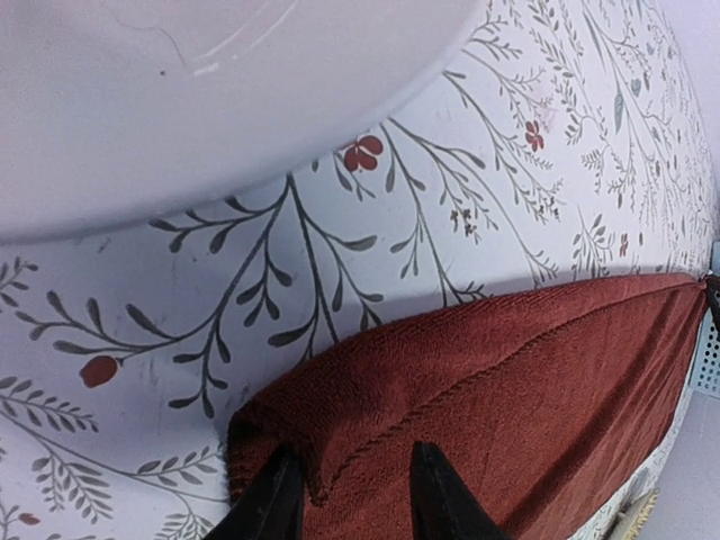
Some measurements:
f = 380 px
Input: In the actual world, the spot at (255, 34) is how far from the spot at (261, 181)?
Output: 4.1 cm
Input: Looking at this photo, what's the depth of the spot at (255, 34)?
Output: 8.8 cm
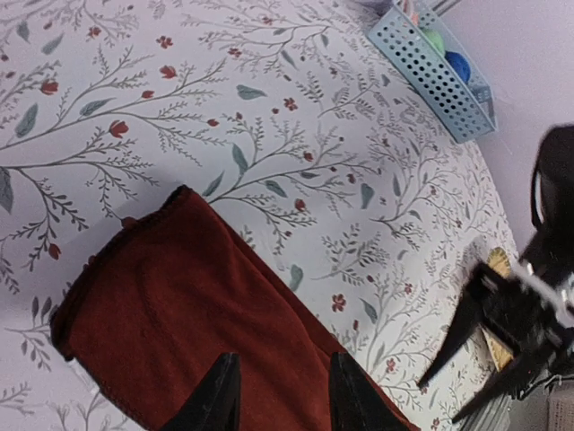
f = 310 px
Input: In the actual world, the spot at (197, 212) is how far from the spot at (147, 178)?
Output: 4.7 cm
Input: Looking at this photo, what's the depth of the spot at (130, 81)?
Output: 21.6 cm
